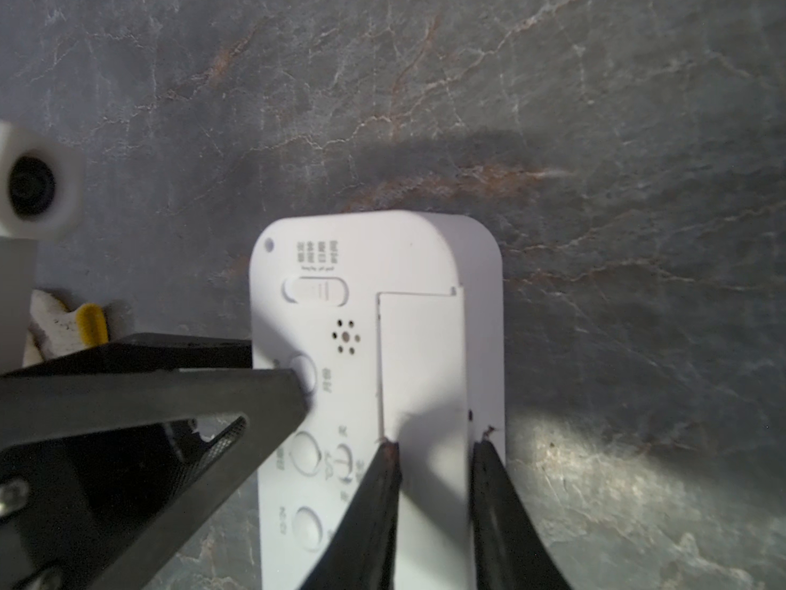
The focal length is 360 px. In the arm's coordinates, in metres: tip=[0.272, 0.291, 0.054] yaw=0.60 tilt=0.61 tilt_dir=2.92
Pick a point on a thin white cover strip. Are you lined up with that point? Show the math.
Thin white cover strip: at (425, 359)
Spot straight below the gripper: (433, 465)
Error right in the picture ≈ 0.000 m
Error up in the picture ≈ 0.028 m
Picture right, in the arm's axes = (cos(yaw), sin(yaw)) = (cos(0.60), sin(0.60)) = (0.825, 0.565)
Picture up, in the arm's axes = (-sin(yaw), cos(yaw)) = (-0.565, 0.825)
Move = error right * picture right + error up * picture up = 0.000 * (0.825, 0.565) + 0.028 * (-0.565, 0.825) = (-0.016, 0.023) m
New position = tip + move = (0.272, 0.291) + (-0.016, 0.023) = (0.256, 0.314) m
Length of the move = sqrt((-0.016)^2 + 0.023^2) = 0.028 m
Lined up (within 0.02 m)? 0.028 >= 0.02, so no
